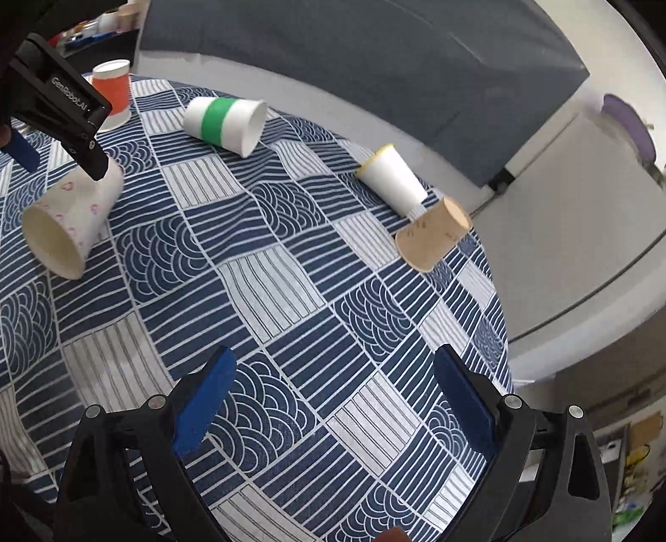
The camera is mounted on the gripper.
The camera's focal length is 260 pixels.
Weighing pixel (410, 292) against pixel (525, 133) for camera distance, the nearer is pixel (410, 292).
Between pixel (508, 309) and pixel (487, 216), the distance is 13 inches.
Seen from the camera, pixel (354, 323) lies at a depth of 9 inches.
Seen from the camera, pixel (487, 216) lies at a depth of 29 inches.
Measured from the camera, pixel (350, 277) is 10 inches away.
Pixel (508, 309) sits 23 inches from the camera.
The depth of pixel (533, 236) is 22 inches.
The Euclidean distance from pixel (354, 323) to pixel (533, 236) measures 25 inches.
